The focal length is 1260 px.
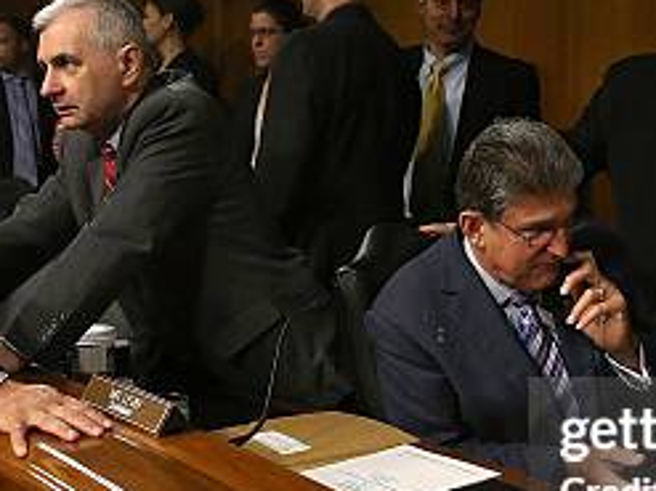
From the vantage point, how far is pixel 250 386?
103 inches

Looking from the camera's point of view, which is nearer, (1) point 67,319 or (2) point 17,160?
(1) point 67,319

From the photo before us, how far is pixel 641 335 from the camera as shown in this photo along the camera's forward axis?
2.36m

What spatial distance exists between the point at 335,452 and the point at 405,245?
888 mm

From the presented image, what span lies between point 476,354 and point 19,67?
4907 mm

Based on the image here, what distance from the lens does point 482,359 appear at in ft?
7.08

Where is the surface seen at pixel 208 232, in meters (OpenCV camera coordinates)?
(-0.25, -0.03, 2.61)

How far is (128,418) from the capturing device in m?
1.67

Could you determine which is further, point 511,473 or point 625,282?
point 625,282

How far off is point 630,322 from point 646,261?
81cm

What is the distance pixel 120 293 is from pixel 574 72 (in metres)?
2.83

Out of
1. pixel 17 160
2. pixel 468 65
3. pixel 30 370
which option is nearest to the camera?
pixel 30 370

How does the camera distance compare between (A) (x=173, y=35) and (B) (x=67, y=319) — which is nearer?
(B) (x=67, y=319)

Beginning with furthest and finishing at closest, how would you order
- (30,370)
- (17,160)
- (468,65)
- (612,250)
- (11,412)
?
(17,160) → (468,65) → (612,250) → (30,370) → (11,412)

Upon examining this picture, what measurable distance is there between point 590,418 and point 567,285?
0.79ft

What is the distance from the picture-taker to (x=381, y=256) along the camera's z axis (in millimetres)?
2566

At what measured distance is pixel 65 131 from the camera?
9.03 ft

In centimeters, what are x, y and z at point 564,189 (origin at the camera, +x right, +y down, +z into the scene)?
(40, -10, 215)

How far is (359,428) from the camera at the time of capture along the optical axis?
194 cm

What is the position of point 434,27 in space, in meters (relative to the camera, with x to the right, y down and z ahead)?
(0.36, -0.74, 4.30)

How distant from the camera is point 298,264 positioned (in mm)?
2716

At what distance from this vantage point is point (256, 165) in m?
3.66

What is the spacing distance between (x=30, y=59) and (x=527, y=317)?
16.2 ft
